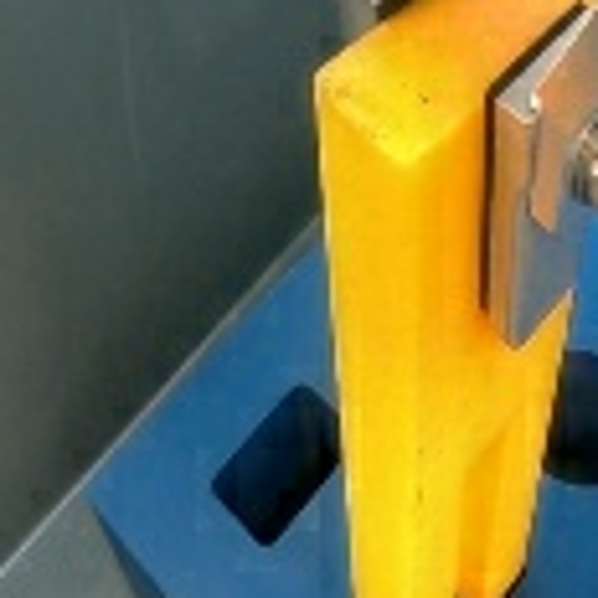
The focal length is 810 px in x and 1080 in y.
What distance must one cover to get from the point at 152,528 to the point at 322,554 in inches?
2.14

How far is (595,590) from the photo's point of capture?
22.6 centimetres

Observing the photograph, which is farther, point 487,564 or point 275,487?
point 275,487

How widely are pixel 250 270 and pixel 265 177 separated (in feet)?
0.105

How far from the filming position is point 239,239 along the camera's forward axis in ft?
1.206

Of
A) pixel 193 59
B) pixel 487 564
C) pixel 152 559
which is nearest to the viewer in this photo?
pixel 487 564

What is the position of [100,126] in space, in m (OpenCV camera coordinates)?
(-0.070, -0.046, 0.313)

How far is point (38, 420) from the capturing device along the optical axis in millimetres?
317

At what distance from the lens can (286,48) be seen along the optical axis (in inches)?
14.34

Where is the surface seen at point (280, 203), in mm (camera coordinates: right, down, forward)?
(-7, -32, 380)

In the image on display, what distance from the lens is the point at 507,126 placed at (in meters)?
0.112

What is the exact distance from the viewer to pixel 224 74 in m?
0.345

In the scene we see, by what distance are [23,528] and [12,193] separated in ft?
0.313

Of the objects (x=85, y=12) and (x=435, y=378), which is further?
(x=85, y=12)

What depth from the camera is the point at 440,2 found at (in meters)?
0.125

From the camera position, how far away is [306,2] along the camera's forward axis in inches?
14.42

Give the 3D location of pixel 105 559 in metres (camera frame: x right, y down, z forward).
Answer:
(-0.072, 0.074, 0.311)

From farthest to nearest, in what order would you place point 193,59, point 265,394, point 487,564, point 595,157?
point 193,59, point 265,394, point 487,564, point 595,157

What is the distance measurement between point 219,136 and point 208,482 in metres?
0.128

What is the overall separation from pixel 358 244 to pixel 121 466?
16.5 cm

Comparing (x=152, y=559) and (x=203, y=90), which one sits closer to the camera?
(x=152, y=559)

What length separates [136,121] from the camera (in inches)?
12.72

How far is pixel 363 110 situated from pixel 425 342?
33 millimetres
